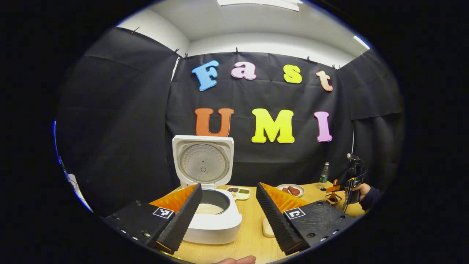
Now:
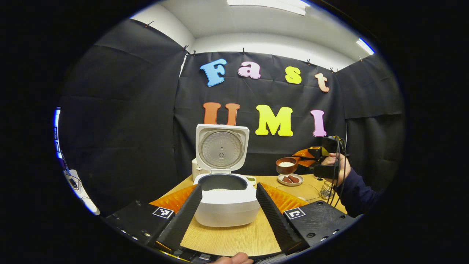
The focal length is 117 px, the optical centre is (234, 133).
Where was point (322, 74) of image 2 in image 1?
[324, 72]
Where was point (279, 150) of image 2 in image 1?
[279, 158]
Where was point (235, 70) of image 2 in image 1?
[229, 72]
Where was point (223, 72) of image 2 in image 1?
[216, 75]
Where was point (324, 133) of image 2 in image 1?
[329, 138]
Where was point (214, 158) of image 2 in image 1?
[195, 173]
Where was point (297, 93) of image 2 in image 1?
[298, 94]
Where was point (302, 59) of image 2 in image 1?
[301, 56]
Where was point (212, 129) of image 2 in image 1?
[189, 142]
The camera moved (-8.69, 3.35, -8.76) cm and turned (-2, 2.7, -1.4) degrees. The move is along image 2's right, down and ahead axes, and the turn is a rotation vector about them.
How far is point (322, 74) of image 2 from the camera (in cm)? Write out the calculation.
Same point in image 1: (324, 72)
Lens distortion: too large to triangulate
Depth ≈ 91.6 cm
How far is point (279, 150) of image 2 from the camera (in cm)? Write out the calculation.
Same point in image 1: (279, 158)
Lens distortion: too large to triangulate
Depth ≈ 96.5 cm
